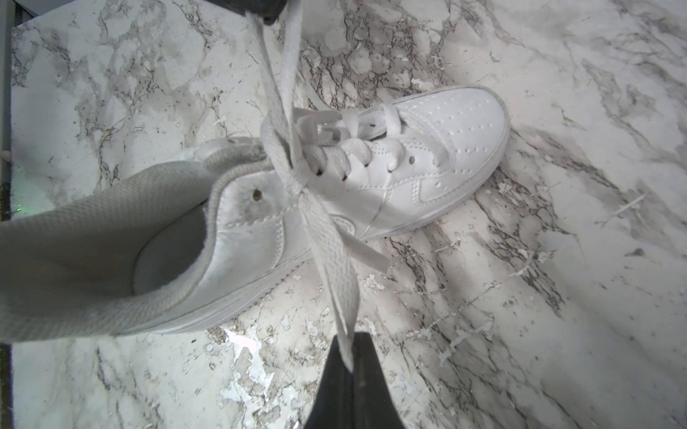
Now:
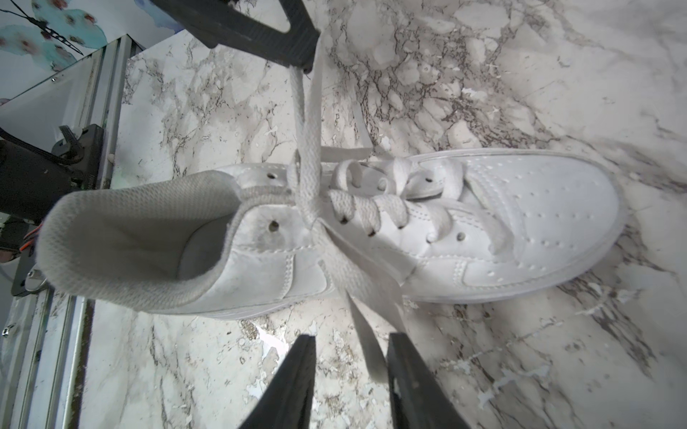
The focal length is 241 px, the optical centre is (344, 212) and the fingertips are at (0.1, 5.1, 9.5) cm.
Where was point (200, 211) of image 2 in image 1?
[149, 217]
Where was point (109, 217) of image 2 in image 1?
[37, 249]
